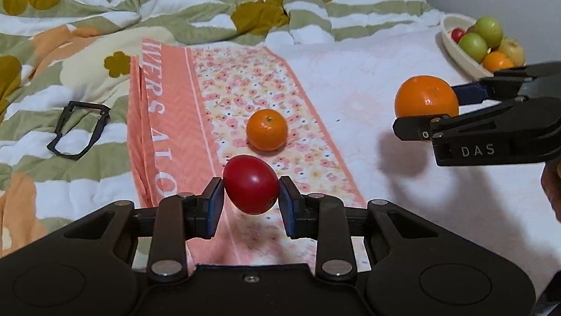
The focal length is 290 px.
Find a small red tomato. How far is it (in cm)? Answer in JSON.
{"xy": [250, 181], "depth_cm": 14.0}
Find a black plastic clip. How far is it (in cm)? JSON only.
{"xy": [104, 111], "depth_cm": 53.6}
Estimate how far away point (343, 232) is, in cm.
7.9
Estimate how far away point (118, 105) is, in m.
0.549
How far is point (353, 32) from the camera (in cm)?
73.9
